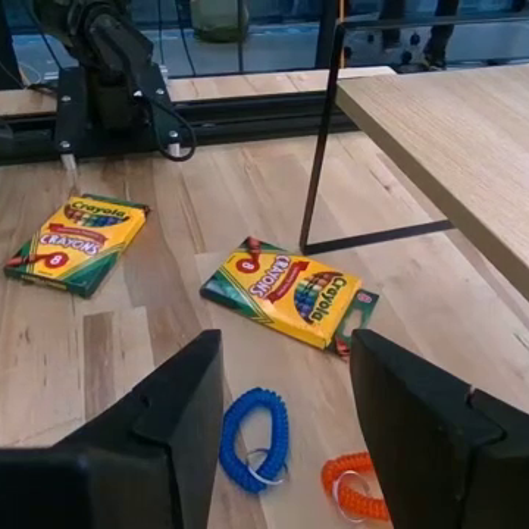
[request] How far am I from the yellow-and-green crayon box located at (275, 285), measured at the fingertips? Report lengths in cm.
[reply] Around 24.2 centimeters, I'd say.
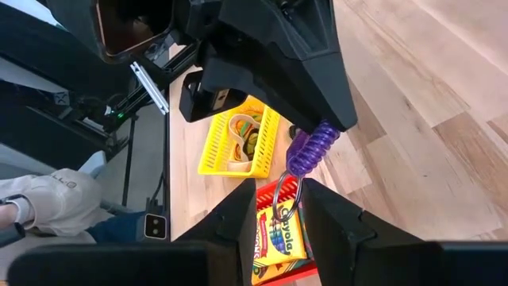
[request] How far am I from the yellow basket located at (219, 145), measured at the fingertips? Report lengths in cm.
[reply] Around 35.2 centimeters, I'd say.
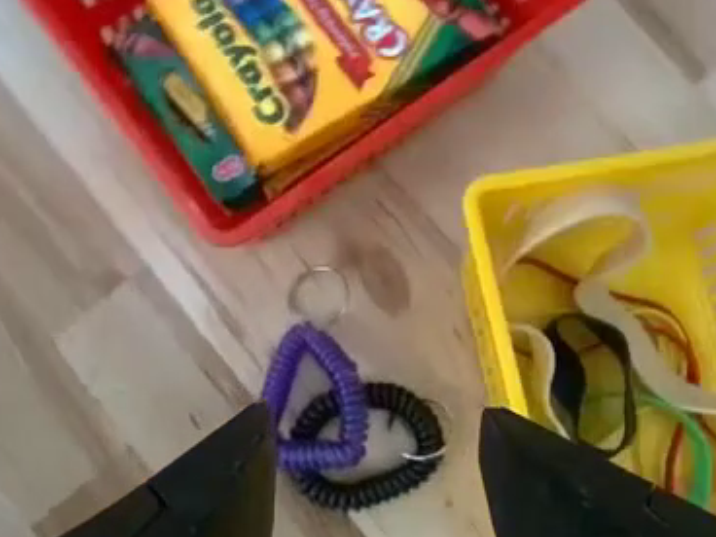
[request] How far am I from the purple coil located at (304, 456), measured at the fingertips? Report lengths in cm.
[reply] Around 10.4 centimeters, I'd say.
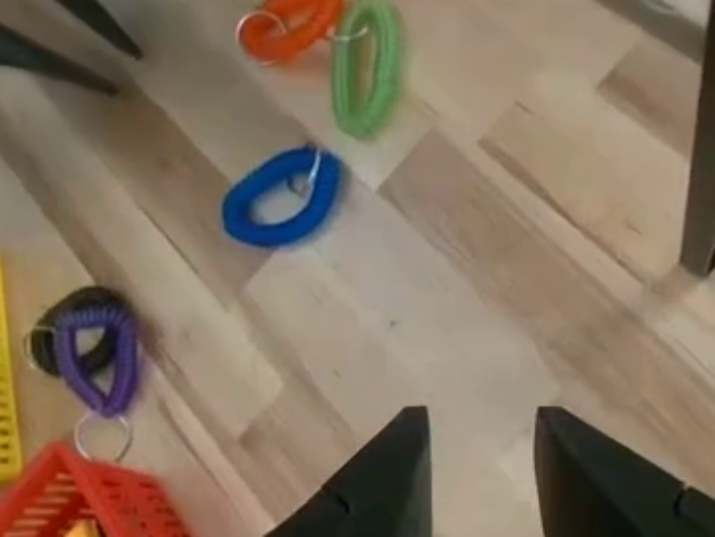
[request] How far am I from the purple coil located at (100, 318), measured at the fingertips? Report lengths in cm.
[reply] Around 25.9 centimeters, I'd say.
